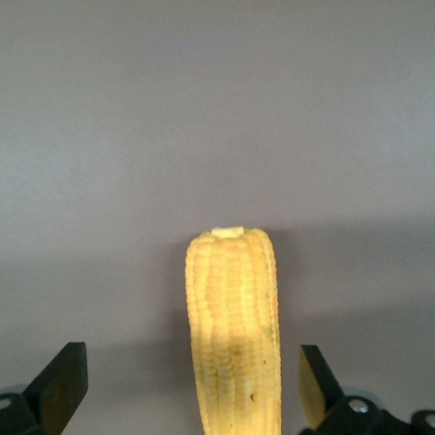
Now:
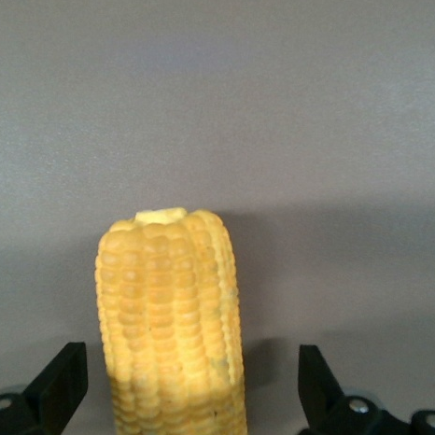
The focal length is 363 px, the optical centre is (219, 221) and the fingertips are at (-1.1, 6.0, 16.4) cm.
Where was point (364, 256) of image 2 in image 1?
[364, 261]
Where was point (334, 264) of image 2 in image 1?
[342, 266]
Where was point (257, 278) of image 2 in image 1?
[287, 275]
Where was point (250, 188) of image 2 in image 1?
[284, 212]
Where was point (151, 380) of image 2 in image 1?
[226, 338]
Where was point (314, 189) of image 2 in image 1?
[329, 213]
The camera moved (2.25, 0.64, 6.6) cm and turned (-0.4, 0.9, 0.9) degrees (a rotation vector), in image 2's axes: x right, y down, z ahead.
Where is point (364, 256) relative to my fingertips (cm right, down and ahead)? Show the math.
Match in image 1: (364, 261)
Lens distortion: small
Without the rotation = (364, 261) rotated by (0.4, -0.9, -0.9) degrees = (358, 256)
Disparity in x = 358 - 364 = -6 px, too small to triangulate
Depth by eye ~ 15.6 cm
Right of the camera = (x - centre x) * depth / focal length = (364 - 219) * 15.6 / 363 = 6.2 cm
Down from the camera = (y - centre y) * depth / focal length = (256 - 221) * 15.6 / 363 = 1.5 cm
Offset = (right, down, depth) - fingertips = (6.2, 1.5, 15.6) - (-1.1, 6.0, 16.4) = (7.3, -4.5, -0.8) cm
Is that point where the fingertips would close? no
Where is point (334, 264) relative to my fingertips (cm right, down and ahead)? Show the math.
Match in image 1: (342, 266)
Lens distortion: small
Without the rotation = (342, 266) rotated by (0.4, -0.9, -0.9) degrees = (336, 261)
Disparity in y = 261 - 264 = -3 px, too small to triangulate
Depth by eye ~ 15.6 cm
Right of the camera = (x - centre x) * depth / focal length = (334 - 219) * 15.6 / 363 = 4.9 cm
Down from the camera = (y - centre y) * depth / focal length = (264 - 221) * 15.6 / 363 = 1.8 cm
Offset = (right, down, depth) - fingertips = (4.9, 1.8, 15.6) - (-1.1, 6.0, 16.4) = (6.0, -4.2, -0.8) cm
Is that point where the fingertips would close? no
